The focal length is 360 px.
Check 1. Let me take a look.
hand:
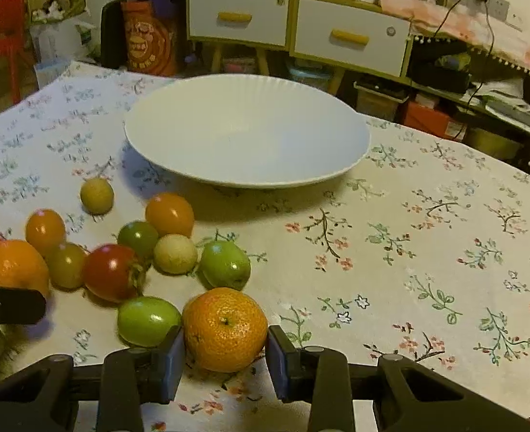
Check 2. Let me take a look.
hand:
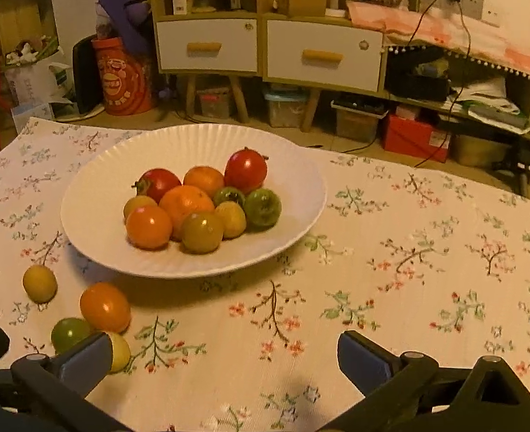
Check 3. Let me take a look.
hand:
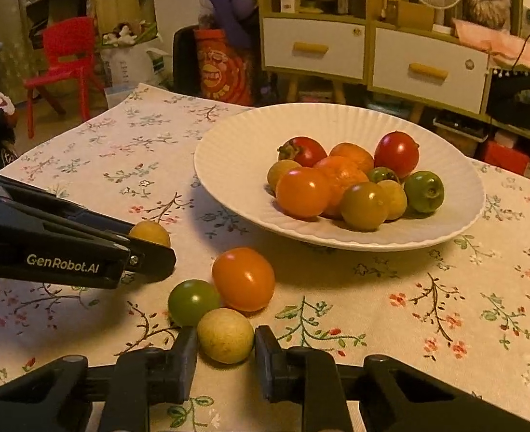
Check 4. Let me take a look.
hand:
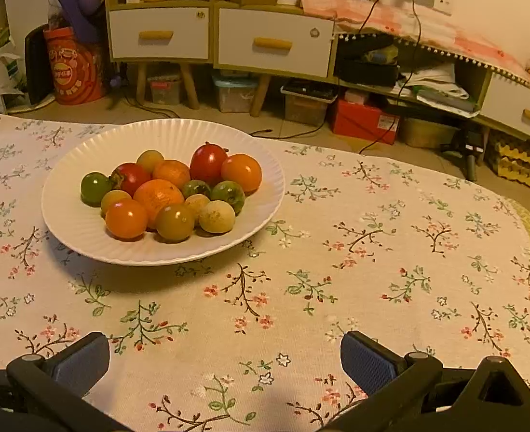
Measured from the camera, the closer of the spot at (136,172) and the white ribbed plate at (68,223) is the white ribbed plate at (68,223).
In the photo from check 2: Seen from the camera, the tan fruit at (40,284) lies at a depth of 0.221 m.
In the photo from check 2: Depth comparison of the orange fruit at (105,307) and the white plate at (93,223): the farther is the white plate.
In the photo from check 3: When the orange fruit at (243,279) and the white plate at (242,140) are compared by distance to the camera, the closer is the orange fruit.
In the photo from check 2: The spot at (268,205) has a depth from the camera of 0.247 m.
